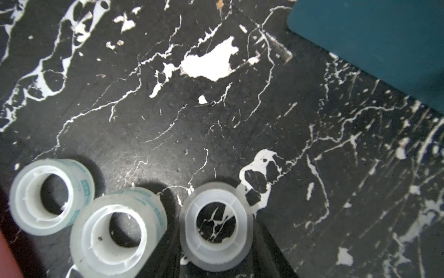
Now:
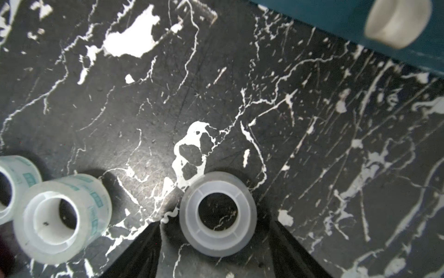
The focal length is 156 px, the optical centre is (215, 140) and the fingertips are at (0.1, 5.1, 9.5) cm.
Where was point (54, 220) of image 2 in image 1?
[106, 235]
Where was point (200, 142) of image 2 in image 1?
[266, 170]
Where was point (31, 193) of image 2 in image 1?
[97, 204]
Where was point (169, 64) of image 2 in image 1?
[243, 91]
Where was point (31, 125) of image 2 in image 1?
[93, 130]
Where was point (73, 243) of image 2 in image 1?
[135, 265]
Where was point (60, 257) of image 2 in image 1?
out of view
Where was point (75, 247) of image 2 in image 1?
[135, 270]
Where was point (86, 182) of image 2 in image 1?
[147, 197]
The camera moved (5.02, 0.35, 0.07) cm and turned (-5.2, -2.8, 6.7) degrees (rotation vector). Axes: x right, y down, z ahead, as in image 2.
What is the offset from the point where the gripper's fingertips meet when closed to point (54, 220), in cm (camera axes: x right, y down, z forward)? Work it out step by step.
In image 1: (106, 235)
Lens distortion: small
With the camera's turn undone = (106, 235) rotated by (5.2, 2.8, -6.7) degrees = (132, 225)
Parallax in x = 132 - 54 = 78 px
Pixels from centre = 132 - 215 = -83 px
Depth = (focal length * move right - pixels from centre * move ahead) / parallax = (156 * 5.02 - (-83) * 0.07) / 78 = (783.12 - (-5.81)) / 78 = 788.93 / 78 = 10.1 cm
Right of the camera ~ -10.5 cm
Down from the camera ~ 4.8 cm
From the fingertips = (right, down, depth) - fingertips = (-10.5, 4.8, 10.1) - (0.1, 5.1, 9.5) = (-10.6, -0.3, 0.6) cm
Is that point where the fingertips would close? no
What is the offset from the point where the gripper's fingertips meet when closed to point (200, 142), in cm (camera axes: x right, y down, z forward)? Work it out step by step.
In image 1: (266, 170)
Lens distortion: small
With the camera's turn undone = (266, 170) rotated by (5.2, 2.8, -6.7) degrees = (276, 149)
Parallax in x = 276 - 200 = 76 px
Pixels from centre = 276 - 215 = 61 px
Depth = (focal length * move right - pixels from centre * move ahead) / parallax = (156 * 5.02 - 61 * 0.07) / 76 = (783.12 - 4.27) / 76 = 778.85 / 76 = 10.2 cm
Right of the camera = (x - centre x) * depth / focal length = (200 - 215) * 10.2 / 156 = -1.0 cm
Down from the camera = (y - centre y) * depth / focal length = (142 - 140) * 10.2 / 156 = 0.1 cm
From the fingertips = (right, down, depth) - fingertips = (-1.0, 0.1, 10.2) - (0.1, 5.1, 9.5) = (-1.1, -5.0, 0.7) cm
Is that point where the fingertips would close? no
